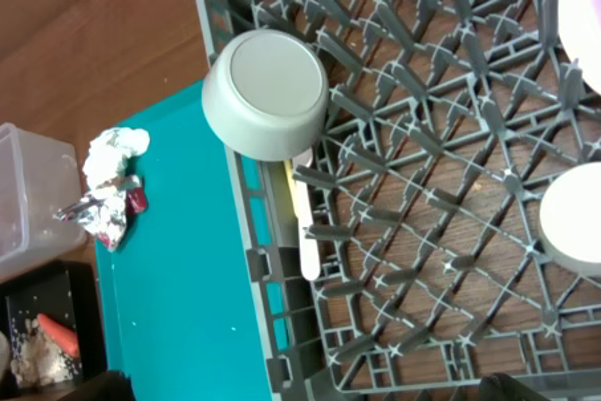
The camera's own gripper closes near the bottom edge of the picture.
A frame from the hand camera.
Question: wrist cam says up or down from the gripper axis for the small white cup at 264,93?
Answer: The answer is up.

Question: distance left right from fingers to the small white cup at 264,93, in inches?
Answer: 1.4 in to the left or so.

Question: Please report the distance between the lens and the small white cup at 264,93. Give it in inches.
Answer: 14.2 in.

